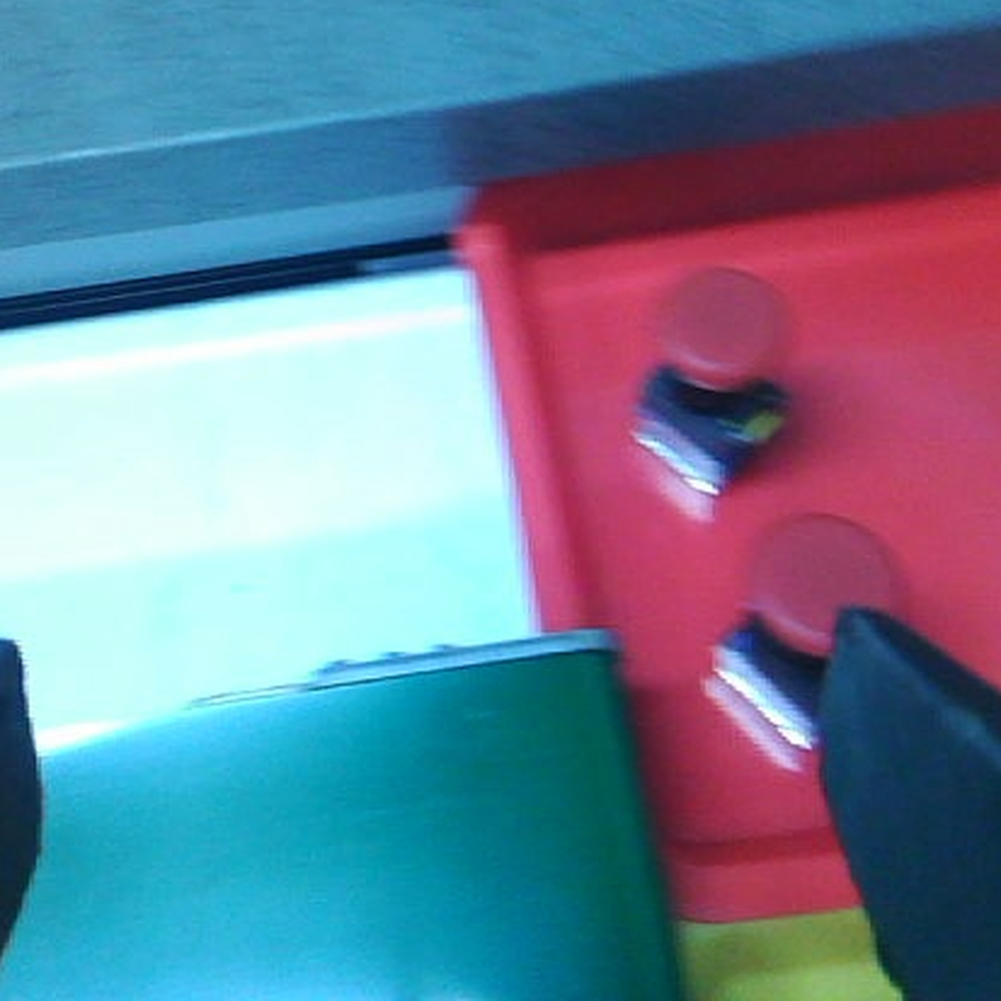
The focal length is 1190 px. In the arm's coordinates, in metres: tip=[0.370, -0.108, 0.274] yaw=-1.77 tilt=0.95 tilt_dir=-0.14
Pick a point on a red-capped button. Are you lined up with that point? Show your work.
Red-capped button: pixel (820, 565)
Spot straight below the gripper: (519, 987)
Error right in the picture ~ 0.082 m
Error up in the picture ~ 0.090 m
Picture right, in the arm's axes = (cos(yaw), sin(yaw)) = (cos(-1.77), sin(-1.77)) = (-0.198, -0.980)
Picture up, in the arm's axes = (-sin(yaw), cos(yaw)) = (0.980, -0.198)
Move = error right * picture right + error up * picture up = 0.082 * (-0.198, -0.980) + 0.090 * (0.980, -0.198) = (0.072, -0.098) m
New position = tip + move = (0.370, -0.108) + (0.072, -0.098) = (0.442, -0.206) m
Length of the move = sqrt(0.072**2 + (-0.098)**2) = 0.122 m
Lined up (within 0.02 m)? 0.122 >= 0.02, so no
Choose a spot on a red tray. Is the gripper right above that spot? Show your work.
Red tray: pixel (987, 272)
Spot straight below the gripper: (519, 987)
Error right in the picture ~ 0.176 m
Error up in the picture ~ 0.228 m
Picture right, in the arm's axes = (cos(yaw), sin(yaw)) = (cos(-1.77), sin(-1.77)) = (-0.198, -0.980)
Picture up, in the arm's axes = (-sin(yaw), cos(yaw)) = (0.980, -0.198)
Move = error right * picture right + error up * picture up = 0.176 * (-0.198, -0.980) + 0.228 * (0.980, -0.198) = (0.189, -0.218) m
New position = tip + move = (0.370, -0.108) + (0.189, -0.218) = (0.559, -0.326) m
Length of the move = sqrt(0.189**2 + (-0.218)**2) = 0.289 m
Lined up (within 0.02 m)? 0.289 >= 0.02, so no
